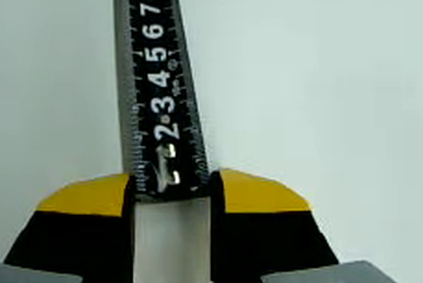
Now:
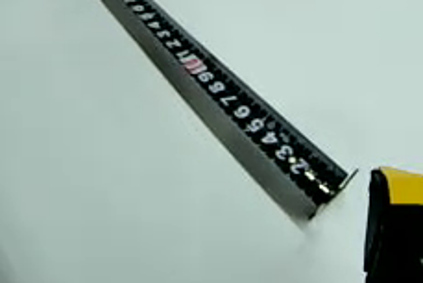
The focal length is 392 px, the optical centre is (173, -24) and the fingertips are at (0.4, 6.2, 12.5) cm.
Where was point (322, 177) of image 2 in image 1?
[179, 165]
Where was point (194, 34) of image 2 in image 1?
out of view
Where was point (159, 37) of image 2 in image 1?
out of view
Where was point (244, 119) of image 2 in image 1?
[149, 41]
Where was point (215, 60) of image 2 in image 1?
out of view
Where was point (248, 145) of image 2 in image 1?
[134, 73]
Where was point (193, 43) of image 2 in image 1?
out of view
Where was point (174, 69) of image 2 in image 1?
out of view
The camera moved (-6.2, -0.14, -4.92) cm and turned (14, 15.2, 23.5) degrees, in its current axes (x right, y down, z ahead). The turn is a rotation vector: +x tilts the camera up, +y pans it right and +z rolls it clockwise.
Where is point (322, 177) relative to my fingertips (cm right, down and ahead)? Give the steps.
In image 1: (179, 165)
Lens distortion: too large to triangulate
Depth ≈ 14.6 cm
Right of the camera ≈ 6.5 cm
Down from the camera ≈ 8.8 cm
From the fingertips = (right, down, depth) - fingertips = (6.5, 8.8, 14.6) - (0.4, 6.2, 12.5) = (6.1, 2.6, 2.1) cm
Would closing now pinch that exact spot? no
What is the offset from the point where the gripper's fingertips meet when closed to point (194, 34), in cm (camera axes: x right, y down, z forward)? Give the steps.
In image 1: out of view, so can't triangulate
Depth ≈ 24.0 cm
Right of the camera = (x - centre x) * depth / focal length = (194 - 173) * 24.0 / 392 = 1.3 cm
Down from the camera = (y - centre y) * depth / focal length = (34 - (-24)) * 24.0 / 392 = 3.6 cm
From the fingertips = (right, down, depth) - fingertips = (1.3, 3.6, 24.0) - (0.4, 6.2, 12.5) = (0.9, -2.6, 11.5) cm
Would closing now pinch that exact spot? no
